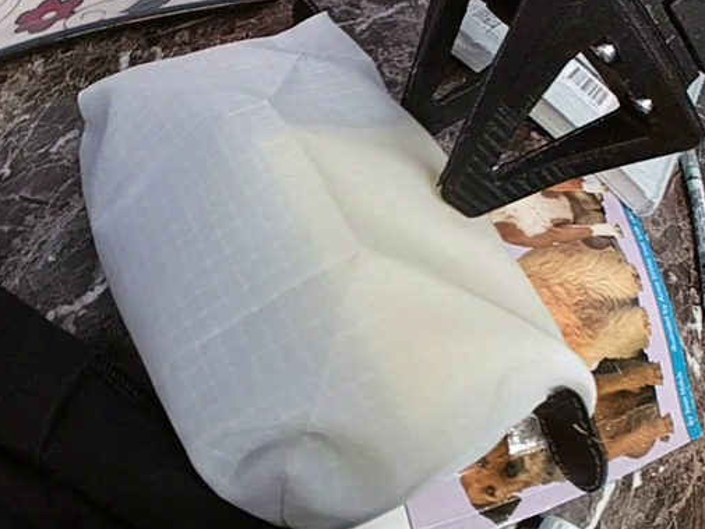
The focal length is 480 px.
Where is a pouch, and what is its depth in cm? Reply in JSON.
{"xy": [320, 293], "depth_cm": 11.0}
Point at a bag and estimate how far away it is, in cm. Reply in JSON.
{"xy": [11, 447], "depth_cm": 9.9}
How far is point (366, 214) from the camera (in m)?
0.121
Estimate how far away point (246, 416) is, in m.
0.103
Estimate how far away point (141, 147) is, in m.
0.130
